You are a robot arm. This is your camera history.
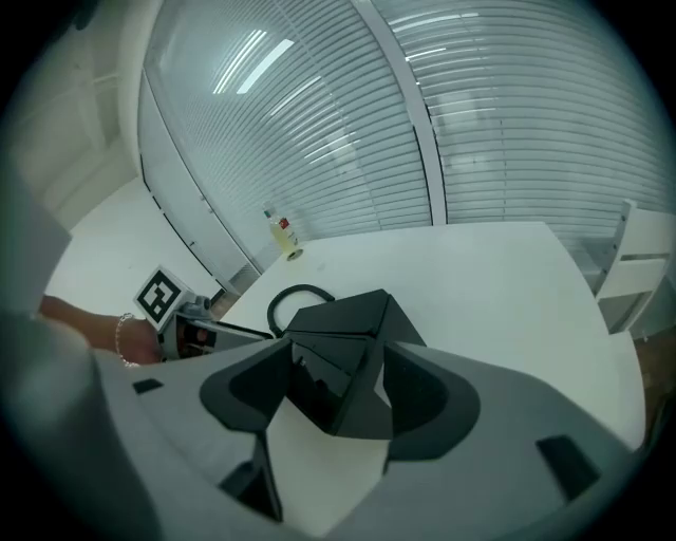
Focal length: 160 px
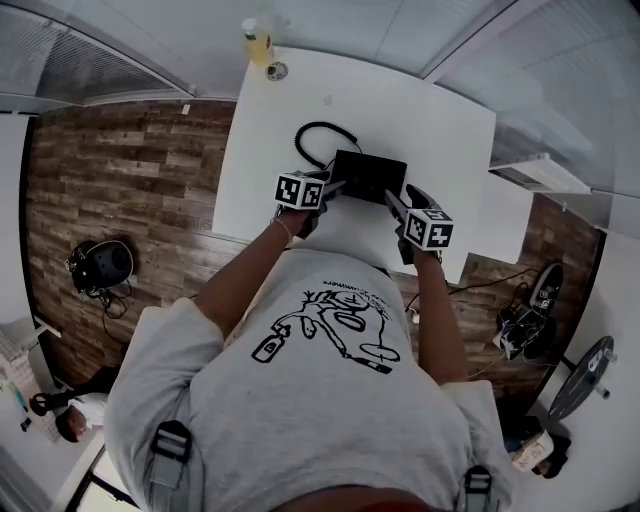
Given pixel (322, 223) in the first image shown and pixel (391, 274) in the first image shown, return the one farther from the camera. pixel (322, 223) in the first image shown
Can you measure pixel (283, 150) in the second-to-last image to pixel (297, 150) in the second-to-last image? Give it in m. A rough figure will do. 0.05m
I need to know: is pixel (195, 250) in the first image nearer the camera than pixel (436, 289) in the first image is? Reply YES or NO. NO
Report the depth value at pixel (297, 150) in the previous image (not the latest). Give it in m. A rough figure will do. 0.40m
